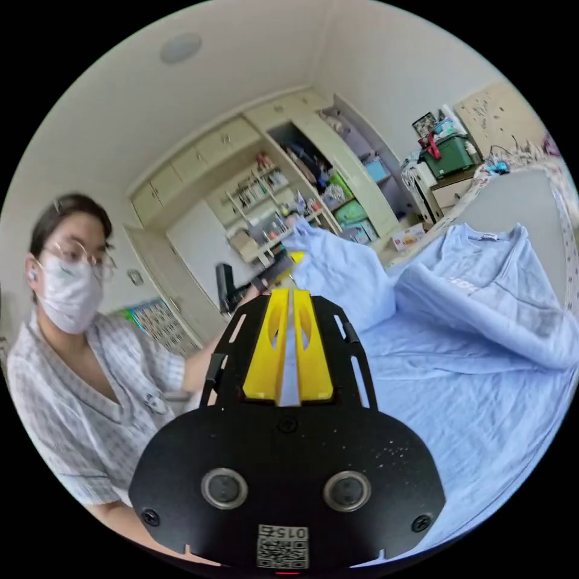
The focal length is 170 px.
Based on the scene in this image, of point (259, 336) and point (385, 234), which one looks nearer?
point (259, 336)

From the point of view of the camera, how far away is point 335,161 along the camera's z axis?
5.372 ft

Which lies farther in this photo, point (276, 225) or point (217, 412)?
point (276, 225)

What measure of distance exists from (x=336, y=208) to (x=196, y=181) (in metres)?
1.757

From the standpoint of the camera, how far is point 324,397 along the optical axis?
58 mm

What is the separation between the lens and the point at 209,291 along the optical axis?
2.346m

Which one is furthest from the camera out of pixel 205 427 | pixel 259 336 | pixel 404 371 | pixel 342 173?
pixel 342 173

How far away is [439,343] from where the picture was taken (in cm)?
18.8

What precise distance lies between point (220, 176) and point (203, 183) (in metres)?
0.257

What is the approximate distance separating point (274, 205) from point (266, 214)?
17.4cm

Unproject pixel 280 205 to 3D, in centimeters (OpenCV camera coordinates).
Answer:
(-15.0, -117.5, 211.2)

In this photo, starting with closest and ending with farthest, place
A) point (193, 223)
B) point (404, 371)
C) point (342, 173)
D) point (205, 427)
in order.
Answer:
point (205, 427), point (404, 371), point (342, 173), point (193, 223)

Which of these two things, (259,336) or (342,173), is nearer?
(259,336)

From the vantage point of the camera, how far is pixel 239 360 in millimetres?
70

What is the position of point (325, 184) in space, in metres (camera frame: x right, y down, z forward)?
(0.406, -1.300, 1.779)

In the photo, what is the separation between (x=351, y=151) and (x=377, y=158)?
0.388m

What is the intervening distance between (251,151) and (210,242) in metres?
1.378

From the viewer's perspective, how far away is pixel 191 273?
226.6 centimetres

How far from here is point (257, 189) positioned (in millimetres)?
2061

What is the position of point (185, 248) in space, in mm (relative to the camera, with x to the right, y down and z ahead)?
(-1559, -674, 2191)

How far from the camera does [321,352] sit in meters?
0.074

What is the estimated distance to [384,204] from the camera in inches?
69.98
